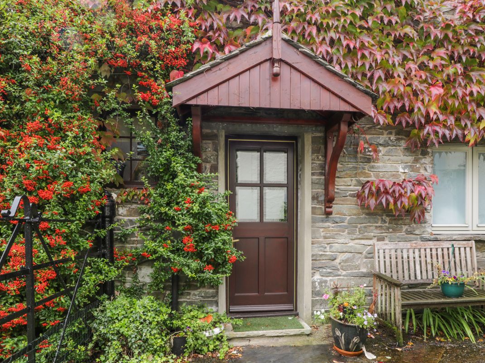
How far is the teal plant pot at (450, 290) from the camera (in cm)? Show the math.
Edges: (440, 285), (464, 285)
Real span ≈ 29.7 cm
Apparent span = 464 - 440 = 24 px
Focal length ≈ 350 px
Depth = focal length · real span / apparent span = 350 · 29.7 / 24 = 433.1 cm
